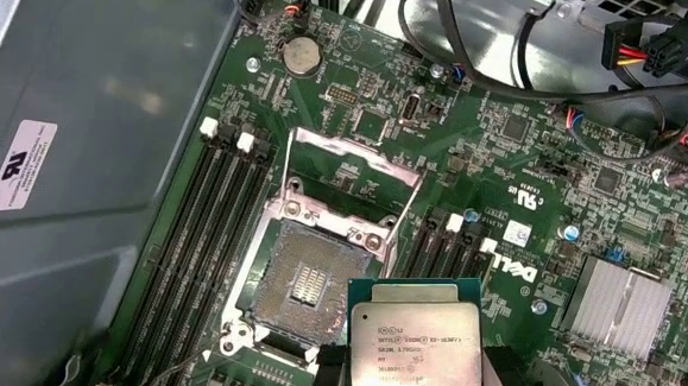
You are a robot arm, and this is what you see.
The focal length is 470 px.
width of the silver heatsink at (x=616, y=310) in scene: 0.046 meters
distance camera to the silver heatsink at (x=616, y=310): 0.245 meters
